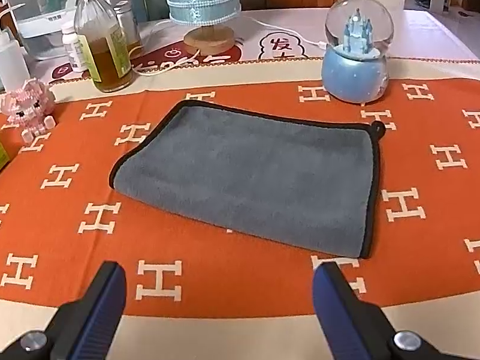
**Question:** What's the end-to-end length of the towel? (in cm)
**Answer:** 30.1

